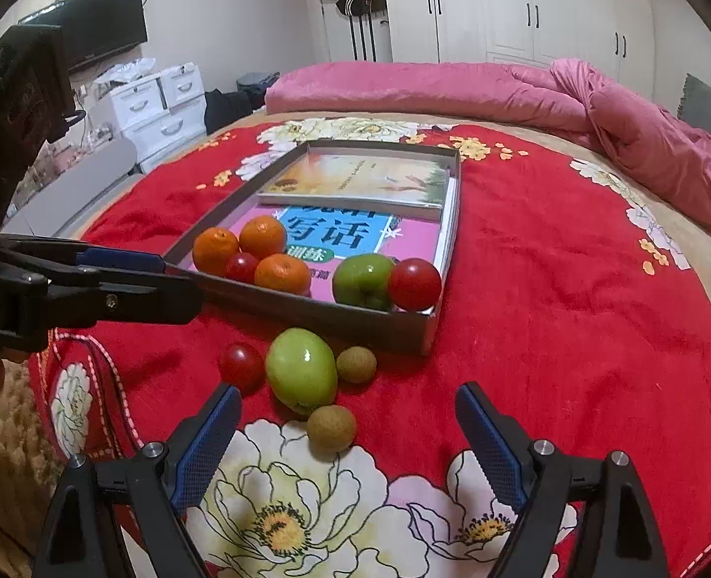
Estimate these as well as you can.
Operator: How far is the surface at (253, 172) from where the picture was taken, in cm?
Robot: Roughly 40 cm
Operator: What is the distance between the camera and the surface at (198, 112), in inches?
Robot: Roughly 50 in
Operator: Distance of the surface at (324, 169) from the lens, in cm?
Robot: Roughly 37 cm
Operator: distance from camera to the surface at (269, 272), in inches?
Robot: Roughly 7 in
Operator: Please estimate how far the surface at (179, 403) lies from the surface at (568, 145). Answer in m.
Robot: Roughly 0.80 m
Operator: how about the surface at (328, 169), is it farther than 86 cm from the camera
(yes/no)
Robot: No
